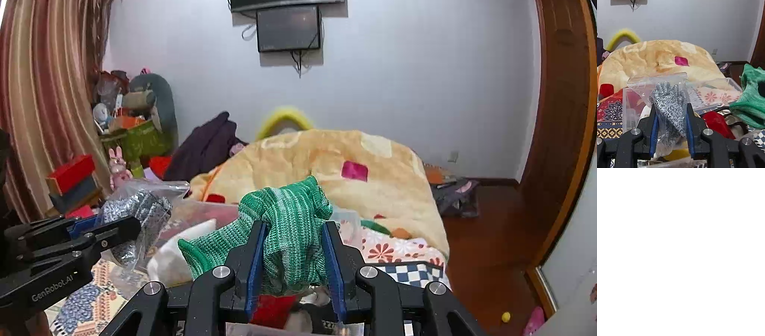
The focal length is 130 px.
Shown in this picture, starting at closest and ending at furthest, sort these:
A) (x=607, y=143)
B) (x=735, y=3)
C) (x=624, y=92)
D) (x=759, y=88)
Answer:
1. (x=607, y=143)
2. (x=759, y=88)
3. (x=624, y=92)
4. (x=735, y=3)

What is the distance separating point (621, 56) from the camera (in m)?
0.688

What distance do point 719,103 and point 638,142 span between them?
11.69 inches

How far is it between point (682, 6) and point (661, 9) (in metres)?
0.267

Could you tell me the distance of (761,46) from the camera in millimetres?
1875

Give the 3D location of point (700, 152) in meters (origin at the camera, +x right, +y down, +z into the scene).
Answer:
(0.012, 0.040, 0.068)

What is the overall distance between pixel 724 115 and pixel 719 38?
1.747 m

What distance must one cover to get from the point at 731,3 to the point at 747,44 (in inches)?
33.39

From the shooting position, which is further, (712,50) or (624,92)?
(712,50)

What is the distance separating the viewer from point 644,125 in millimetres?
89

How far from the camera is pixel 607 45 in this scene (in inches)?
50.55

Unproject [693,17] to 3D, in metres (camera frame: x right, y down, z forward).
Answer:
(0.174, -0.838, 1.457)

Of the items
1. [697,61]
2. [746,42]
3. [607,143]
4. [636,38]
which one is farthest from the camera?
[746,42]

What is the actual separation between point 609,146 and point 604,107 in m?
0.334

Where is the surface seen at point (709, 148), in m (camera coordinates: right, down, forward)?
(0.017, 0.039, 0.070)

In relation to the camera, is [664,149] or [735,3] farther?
[735,3]

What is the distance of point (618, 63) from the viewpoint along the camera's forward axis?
0.652m

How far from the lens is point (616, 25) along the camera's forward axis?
119.3 cm

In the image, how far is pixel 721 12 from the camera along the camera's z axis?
1.529 meters

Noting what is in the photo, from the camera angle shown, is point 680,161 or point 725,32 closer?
point 680,161

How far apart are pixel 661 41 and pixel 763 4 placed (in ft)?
6.802

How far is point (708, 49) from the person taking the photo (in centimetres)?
181.8

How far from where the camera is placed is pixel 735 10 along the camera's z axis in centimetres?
157.8
